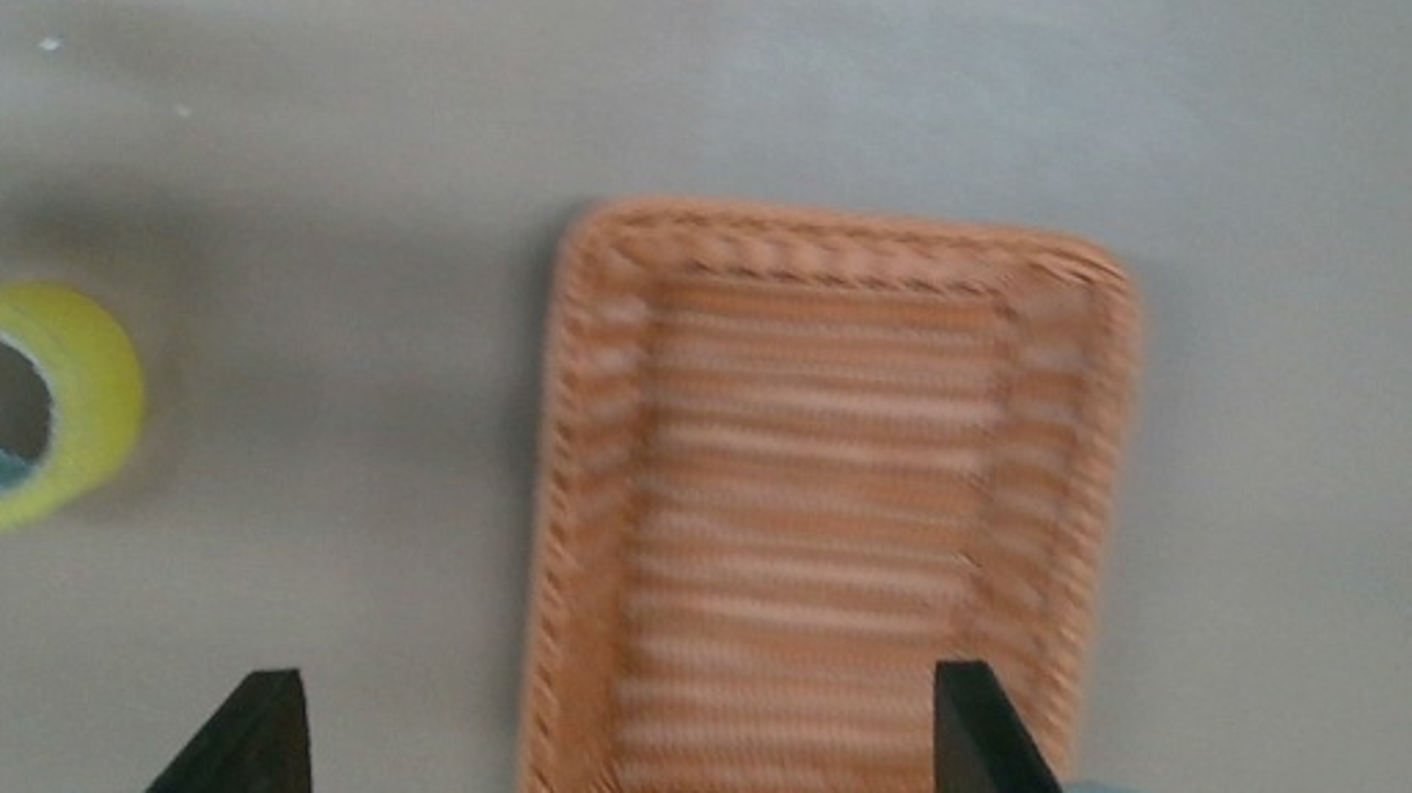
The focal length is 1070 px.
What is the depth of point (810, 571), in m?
0.519
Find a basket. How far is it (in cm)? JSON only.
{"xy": [829, 450], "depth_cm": 51.1}
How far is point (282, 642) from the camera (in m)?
0.535
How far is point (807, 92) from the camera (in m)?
0.494
